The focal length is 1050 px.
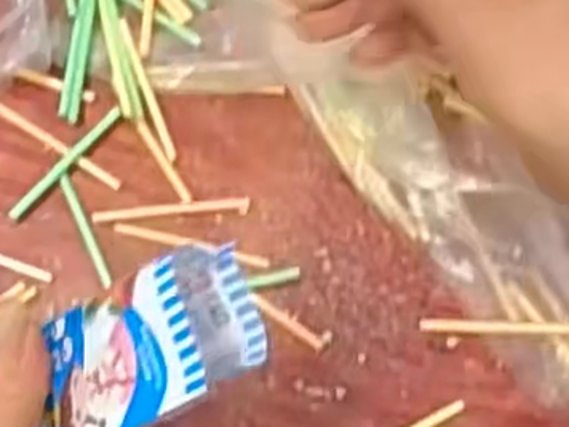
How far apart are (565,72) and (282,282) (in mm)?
141

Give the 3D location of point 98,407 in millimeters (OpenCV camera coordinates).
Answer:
(-48, 50, 269)

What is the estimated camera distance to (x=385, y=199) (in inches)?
16.14

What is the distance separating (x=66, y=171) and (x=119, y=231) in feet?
0.108

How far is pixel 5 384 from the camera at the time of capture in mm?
293

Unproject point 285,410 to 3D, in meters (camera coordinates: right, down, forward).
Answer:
(0.000, 0.072, 0.384)

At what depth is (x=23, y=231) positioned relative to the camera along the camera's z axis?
1.311ft

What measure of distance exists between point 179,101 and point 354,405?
0.452 feet

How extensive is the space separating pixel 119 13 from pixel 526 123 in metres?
0.194

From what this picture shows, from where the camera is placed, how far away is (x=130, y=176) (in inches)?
16.14

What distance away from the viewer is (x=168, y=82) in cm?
41.8

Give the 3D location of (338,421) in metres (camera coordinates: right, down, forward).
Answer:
(0.019, 0.076, 0.385)

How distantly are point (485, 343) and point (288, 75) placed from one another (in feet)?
0.425

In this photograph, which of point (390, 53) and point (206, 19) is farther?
point (206, 19)

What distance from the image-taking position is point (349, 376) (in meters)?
0.391

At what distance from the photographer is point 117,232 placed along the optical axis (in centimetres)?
39.9

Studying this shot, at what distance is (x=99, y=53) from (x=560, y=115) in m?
0.200

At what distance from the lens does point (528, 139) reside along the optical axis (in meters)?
0.305

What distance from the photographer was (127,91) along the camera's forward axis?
41.6 centimetres
